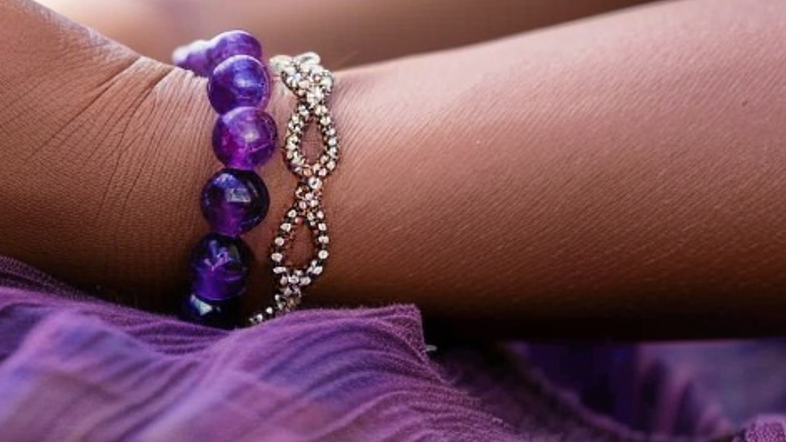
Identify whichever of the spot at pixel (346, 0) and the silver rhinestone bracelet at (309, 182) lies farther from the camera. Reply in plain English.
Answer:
Of the spot at pixel (346, 0) and the silver rhinestone bracelet at (309, 182), the camera is farther from the spot at pixel (346, 0).
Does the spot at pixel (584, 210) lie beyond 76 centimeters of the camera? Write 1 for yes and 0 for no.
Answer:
0
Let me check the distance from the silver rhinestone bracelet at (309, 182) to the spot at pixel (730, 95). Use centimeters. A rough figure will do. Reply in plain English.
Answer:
The distance separating the silver rhinestone bracelet at (309, 182) and the spot at pixel (730, 95) is roughly 8 centimeters.
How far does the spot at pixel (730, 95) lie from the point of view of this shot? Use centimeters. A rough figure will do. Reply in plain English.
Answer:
The range from the camera to the spot at pixel (730, 95) is 49 centimeters.
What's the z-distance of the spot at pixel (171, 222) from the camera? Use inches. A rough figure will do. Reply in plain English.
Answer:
From the viewpoint of this photo, the spot at pixel (171, 222) is 19 inches away.
